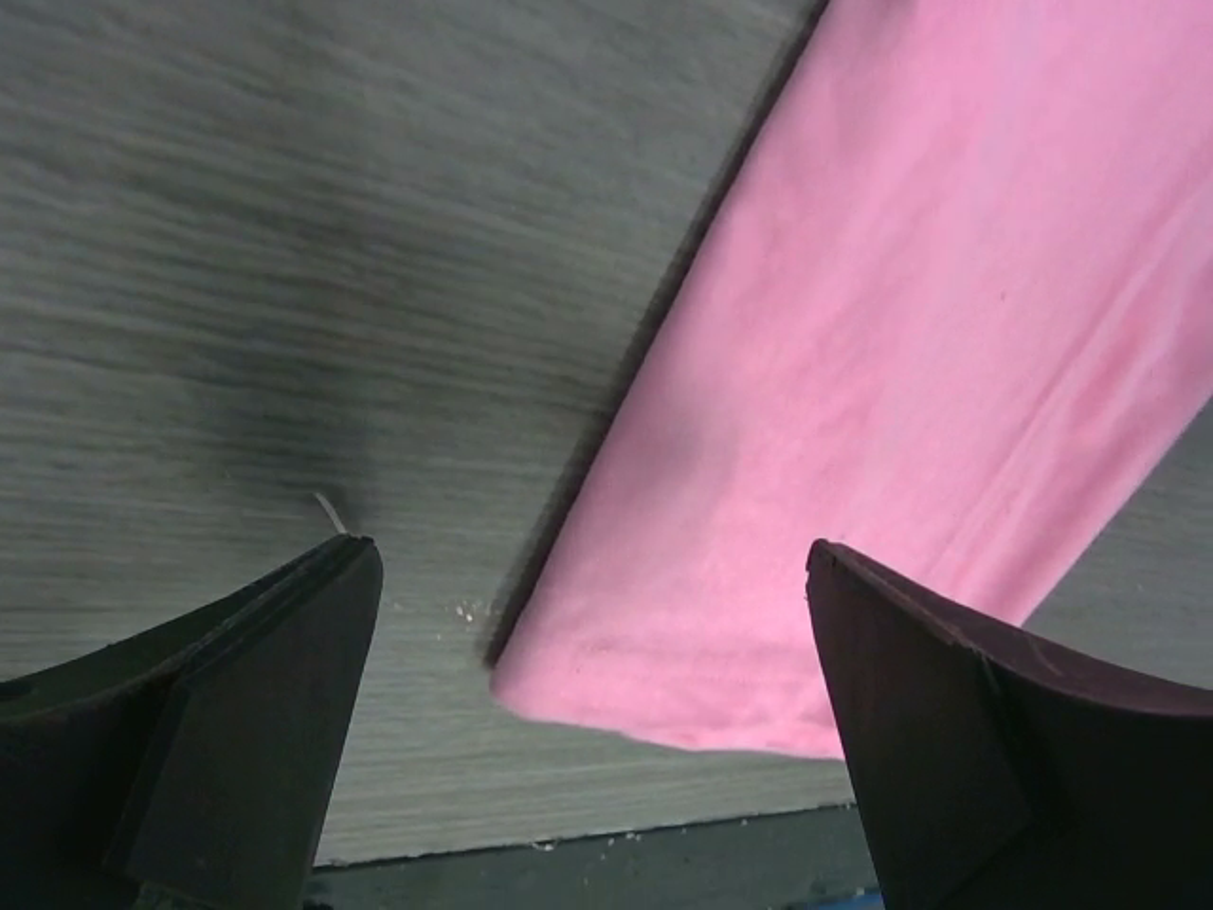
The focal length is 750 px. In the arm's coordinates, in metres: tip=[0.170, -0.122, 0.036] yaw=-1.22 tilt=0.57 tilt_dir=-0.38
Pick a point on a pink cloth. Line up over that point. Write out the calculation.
Pink cloth: at (933, 349)
Spot straight below the gripper: (548, 493)
Offset right in the picture: about 0.101 m
Offset up in the picture: about 0.024 m
Picture right, in the arm's axes = (cos(yaw), sin(yaw)) = (cos(-1.22), sin(-1.22)) = (0.344, -0.939)
Picture up, in the arm's axes = (-sin(yaw), cos(yaw)) = (0.939, 0.344)
Move = offset right * picture right + offset up * picture up = 0.101 * (0.344, -0.939) + 0.024 * (0.939, 0.344) = (0.057, -0.087) m
Goal = tip + move = (0.170, -0.122) + (0.057, -0.087) = (0.227, -0.209) m
Length of the move = sqrt(0.057^2 + (-0.087)^2) = 0.104 m
Lined up to begin with (within 0.02 m)? 0.104 >= 0.02, so no
